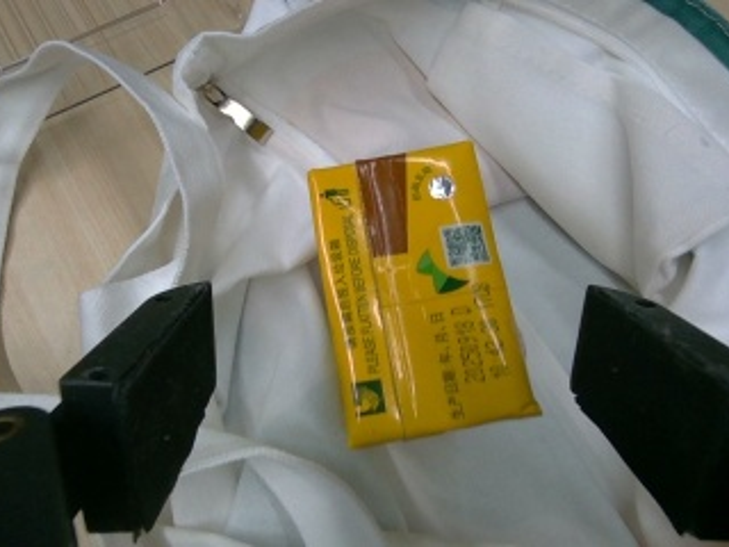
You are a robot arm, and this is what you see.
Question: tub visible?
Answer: Nope.

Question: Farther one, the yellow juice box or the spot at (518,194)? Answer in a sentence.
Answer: That would be the spot at (518,194).

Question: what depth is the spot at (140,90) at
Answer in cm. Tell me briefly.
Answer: Depth: 16.6 cm.

